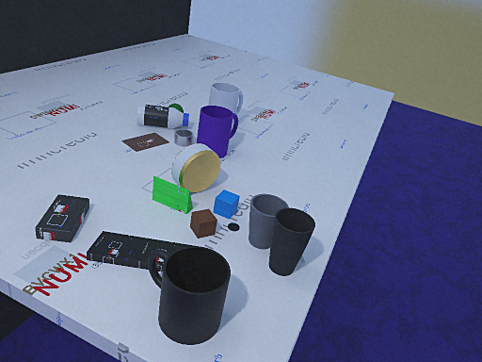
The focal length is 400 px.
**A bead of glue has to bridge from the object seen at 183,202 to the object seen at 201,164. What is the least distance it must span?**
About 2.2 cm.

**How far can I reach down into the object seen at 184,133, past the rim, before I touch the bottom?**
About 2.0 cm.

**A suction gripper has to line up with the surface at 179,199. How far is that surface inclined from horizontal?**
About 90°.

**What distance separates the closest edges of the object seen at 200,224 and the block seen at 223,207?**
About 3.2 cm.

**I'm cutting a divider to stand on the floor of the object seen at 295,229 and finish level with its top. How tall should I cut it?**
About 8.5 cm.

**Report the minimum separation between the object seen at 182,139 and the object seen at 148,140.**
About 1.0 cm.

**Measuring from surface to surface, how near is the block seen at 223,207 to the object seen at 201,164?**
About 4.3 cm.

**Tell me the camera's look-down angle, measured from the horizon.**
About 31°.

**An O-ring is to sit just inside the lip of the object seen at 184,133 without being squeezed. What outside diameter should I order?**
About 3.6 cm.

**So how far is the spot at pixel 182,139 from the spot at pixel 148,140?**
About 7.2 cm.

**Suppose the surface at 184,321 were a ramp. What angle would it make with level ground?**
About 90°.

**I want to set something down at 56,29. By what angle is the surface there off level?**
About 90°.

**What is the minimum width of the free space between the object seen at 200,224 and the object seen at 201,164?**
About 7.7 cm.

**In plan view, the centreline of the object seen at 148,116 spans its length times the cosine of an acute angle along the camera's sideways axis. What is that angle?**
About 5°.

